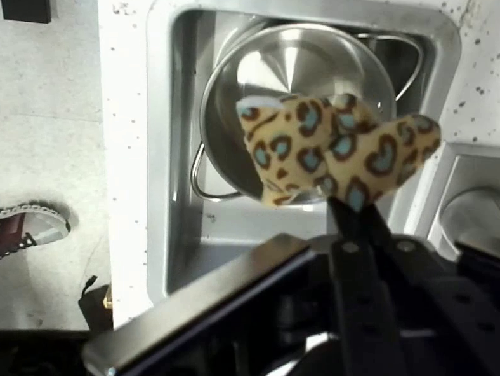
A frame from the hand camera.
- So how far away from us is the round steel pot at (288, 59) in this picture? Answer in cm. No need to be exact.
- 28cm
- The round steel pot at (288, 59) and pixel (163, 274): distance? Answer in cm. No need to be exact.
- 17cm
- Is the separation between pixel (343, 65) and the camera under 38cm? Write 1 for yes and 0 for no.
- 1
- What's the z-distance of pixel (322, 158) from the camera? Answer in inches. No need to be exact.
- 6in
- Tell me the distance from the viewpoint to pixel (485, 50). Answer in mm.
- 268mm
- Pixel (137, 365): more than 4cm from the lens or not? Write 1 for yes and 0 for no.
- 1
